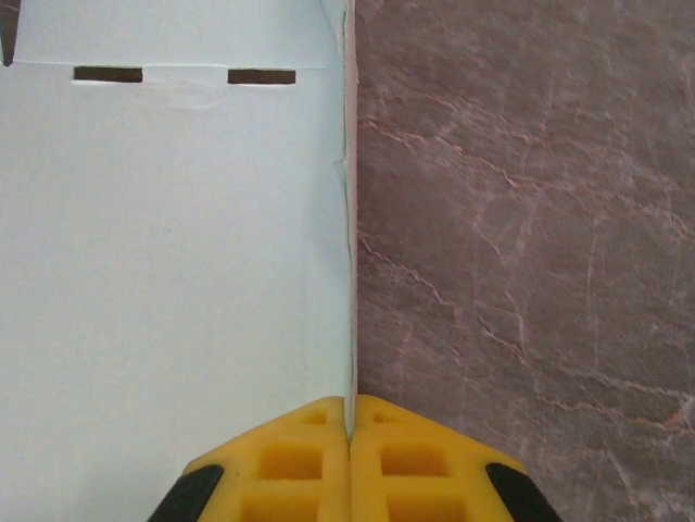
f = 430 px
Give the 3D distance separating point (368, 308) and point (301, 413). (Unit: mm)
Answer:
The distance is about 54 millimetres.
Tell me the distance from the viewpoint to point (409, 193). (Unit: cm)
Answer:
Around 14.4 centimetres.
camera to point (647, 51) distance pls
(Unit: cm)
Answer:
17.1 centimetres or so.
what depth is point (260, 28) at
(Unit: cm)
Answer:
Roughly 13.5 centimetres from the viewpoint.
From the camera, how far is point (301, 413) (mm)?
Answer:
The camera is 81 millimetres from point (301, 413).
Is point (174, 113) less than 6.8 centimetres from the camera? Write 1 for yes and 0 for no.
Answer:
0
